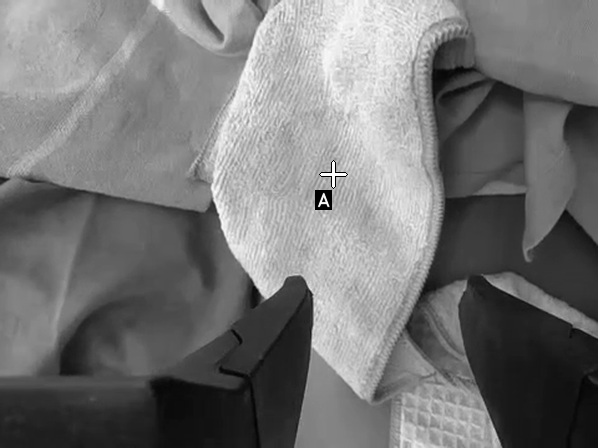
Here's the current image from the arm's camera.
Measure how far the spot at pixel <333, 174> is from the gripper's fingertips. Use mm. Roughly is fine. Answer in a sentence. The gap is 105 mm.
